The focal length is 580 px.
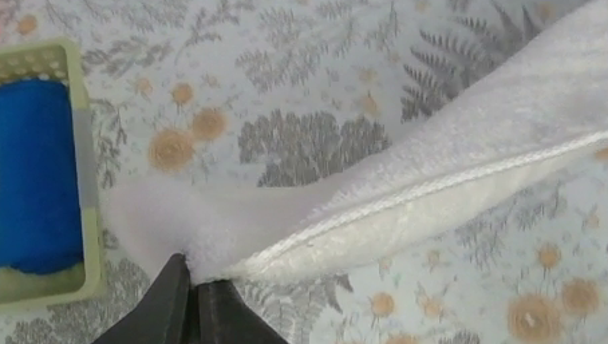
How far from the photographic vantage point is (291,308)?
18.52 inches

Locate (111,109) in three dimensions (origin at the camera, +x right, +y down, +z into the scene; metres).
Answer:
(-0.176, -0.058, 0.508)

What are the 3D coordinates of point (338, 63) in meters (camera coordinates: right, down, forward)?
(0.028, -0.098, 0.536)

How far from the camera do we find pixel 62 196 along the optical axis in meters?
0.42

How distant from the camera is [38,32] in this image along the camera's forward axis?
525 mm

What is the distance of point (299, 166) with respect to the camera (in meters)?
0.51

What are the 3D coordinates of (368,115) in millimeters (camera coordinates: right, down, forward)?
(54, -49, 524)

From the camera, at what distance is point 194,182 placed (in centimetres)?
49.3

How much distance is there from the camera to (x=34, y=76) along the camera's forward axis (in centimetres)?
46.4

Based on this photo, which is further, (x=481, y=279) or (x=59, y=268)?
(x=481, y=279)

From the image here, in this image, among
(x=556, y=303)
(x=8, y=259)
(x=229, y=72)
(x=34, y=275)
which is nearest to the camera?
(x=8, y=259)

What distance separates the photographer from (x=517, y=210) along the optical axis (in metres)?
0.51

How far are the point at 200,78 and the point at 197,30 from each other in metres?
0.05

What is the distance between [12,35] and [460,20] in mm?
420

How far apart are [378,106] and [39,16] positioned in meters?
0.33

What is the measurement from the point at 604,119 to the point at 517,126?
0.074ft

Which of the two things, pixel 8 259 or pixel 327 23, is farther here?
pixel 327 23

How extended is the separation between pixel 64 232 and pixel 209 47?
22.1 centimetres

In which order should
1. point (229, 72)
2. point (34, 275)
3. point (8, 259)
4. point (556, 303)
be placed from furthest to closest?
point (229, 72)
point (556, 303)
point (34, 275)
point (8, 259)

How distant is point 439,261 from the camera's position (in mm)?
491

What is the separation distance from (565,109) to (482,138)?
2.5cm

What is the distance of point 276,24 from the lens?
54.4cm

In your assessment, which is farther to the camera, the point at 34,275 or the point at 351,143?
the point at 351,143
